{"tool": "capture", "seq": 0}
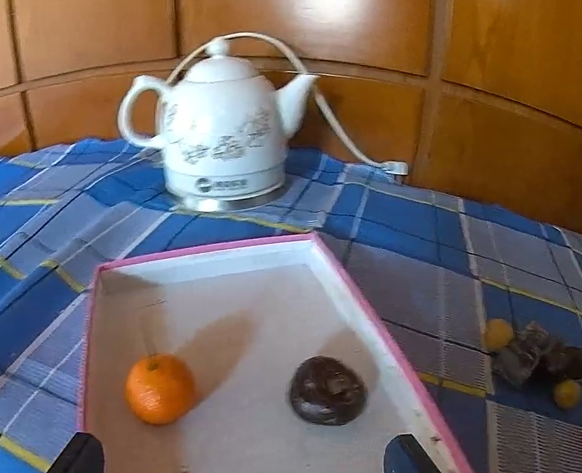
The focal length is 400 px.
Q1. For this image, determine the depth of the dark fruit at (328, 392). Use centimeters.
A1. ~21 centimeters

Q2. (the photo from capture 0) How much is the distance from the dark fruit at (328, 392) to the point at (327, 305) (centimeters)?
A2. ~11 centimeters

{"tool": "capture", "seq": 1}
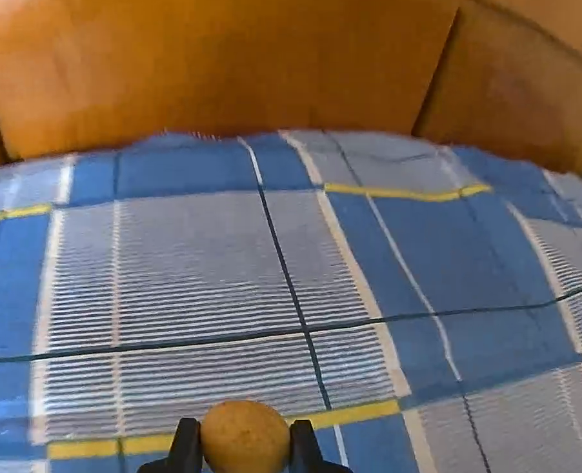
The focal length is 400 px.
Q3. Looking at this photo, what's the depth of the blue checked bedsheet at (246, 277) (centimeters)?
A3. ~21 centimeters

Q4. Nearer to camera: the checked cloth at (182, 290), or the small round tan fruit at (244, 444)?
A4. The small round tan fruit

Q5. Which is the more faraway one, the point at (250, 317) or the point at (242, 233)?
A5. The point at (242, 233)

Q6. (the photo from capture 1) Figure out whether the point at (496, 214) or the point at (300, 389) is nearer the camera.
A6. The point at (300, 389)

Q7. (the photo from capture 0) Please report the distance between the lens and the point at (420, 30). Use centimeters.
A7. ~49 centimeters

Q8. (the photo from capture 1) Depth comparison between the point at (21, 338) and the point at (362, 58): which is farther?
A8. The point at (362, 58)

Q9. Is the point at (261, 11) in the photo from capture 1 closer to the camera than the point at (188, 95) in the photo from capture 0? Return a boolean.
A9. True

